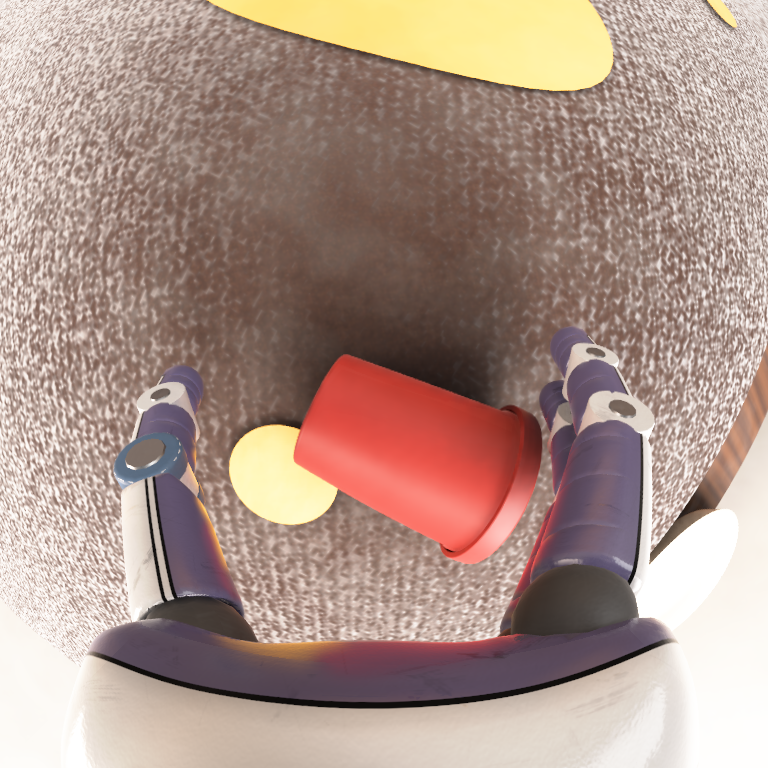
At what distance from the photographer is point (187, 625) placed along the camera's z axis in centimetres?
3.6

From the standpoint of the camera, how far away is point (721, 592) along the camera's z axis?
18.49 inches

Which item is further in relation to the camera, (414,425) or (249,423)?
(249,423)

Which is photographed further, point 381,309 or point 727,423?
point 727,423

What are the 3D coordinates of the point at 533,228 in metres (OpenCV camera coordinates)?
(0.072, -0.075, 0.151)

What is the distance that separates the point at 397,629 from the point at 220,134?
310 millimetres

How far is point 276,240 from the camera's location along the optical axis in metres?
0.147

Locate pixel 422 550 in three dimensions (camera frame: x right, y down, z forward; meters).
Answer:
(0.022, 0.094, 0.186)

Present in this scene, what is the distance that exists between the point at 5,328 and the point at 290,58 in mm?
249

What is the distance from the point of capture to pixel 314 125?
0.444ft

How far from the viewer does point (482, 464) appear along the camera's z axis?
0.113 meters

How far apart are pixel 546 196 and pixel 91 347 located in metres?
0.254

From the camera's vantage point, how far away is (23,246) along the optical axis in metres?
0.134

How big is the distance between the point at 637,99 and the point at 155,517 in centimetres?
29.8

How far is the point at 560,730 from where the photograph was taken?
0.018m

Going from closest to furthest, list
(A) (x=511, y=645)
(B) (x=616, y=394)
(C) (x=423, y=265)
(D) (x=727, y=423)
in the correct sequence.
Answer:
1. (A) (x=511, y=645)
2. (B) (x=616, y=394)
3. (C) (x=423, y=265)
4. (D) (x=727, y=423)

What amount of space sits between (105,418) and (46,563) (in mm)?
200

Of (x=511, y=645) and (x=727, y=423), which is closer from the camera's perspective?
(x=511, y=645)

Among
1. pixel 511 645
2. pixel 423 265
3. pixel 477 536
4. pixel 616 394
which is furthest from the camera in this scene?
pixel 423 265

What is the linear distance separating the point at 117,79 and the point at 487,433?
0.283m

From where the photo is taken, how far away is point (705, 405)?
178mm

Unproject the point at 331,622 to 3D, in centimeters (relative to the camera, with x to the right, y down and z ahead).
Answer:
(-3.5, 15.8, 19.8)

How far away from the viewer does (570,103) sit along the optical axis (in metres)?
0.134
